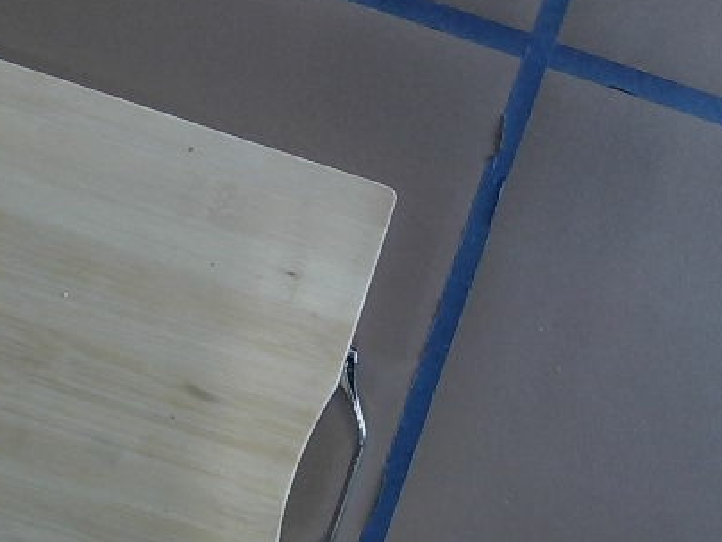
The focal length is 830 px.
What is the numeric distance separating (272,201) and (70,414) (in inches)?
4.55

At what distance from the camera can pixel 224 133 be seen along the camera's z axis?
32.4cm

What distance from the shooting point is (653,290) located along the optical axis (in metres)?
0.345

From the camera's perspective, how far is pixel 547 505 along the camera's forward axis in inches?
13.51

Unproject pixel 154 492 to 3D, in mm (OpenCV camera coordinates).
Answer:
(-82, 88, 321)

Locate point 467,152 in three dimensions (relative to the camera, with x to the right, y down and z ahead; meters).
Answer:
(0.043, -0.047, 0.339)

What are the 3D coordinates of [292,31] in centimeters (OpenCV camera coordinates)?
(-2.8, -9.5, 33.4)

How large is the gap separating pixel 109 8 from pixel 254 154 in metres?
0.082

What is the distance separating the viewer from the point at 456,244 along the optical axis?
0.339m

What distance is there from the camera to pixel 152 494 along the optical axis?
12.64 inches

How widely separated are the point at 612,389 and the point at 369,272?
0.112 m

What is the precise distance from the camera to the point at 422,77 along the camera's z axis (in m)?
0.337

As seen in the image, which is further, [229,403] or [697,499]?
[697,499]

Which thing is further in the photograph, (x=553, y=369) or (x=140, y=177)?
(x=553, y=369)

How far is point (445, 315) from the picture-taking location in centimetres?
33.9

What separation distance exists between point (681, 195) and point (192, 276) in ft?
0.658

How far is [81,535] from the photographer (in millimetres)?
319

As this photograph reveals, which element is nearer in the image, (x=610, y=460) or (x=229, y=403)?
(x=229, y=403)

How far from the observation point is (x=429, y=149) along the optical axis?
33.8 cm

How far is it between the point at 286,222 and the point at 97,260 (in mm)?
75

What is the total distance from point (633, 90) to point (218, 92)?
0.167 metres
